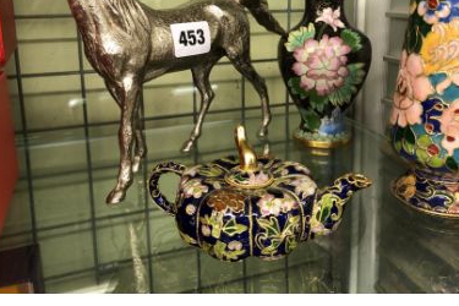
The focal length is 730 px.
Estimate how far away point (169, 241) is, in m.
0.503
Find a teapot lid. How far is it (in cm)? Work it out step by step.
Position in the image: (247, 165)
Opposite edges: (236, 126), (253, 187)
Size in pixels = √((253 - 236)² + (187 - 126)²) = 63 px
True size ≈ 3.9 cm
Distance = focal length × true size / size in pixels = 730 × 3.9 / 63 = 45.2 cm
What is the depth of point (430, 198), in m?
0.530
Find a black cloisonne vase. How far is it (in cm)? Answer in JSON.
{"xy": [323, 63], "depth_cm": 61.4}
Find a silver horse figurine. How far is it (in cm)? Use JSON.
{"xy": [138, 29], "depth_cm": 53.3}
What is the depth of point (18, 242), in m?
0.502
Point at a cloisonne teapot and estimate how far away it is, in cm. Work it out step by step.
Position in the image: (251, 203)
Opposite edges: (153, 198), (366, 186)
Size in pixels = √((366 - 153)² + (198 - 186)²) = 213 px
True size ≈ 13.0 cm
Distance = focal length × true size / size in pixels = 730 × 13.0 / 213 = 44.6 cm
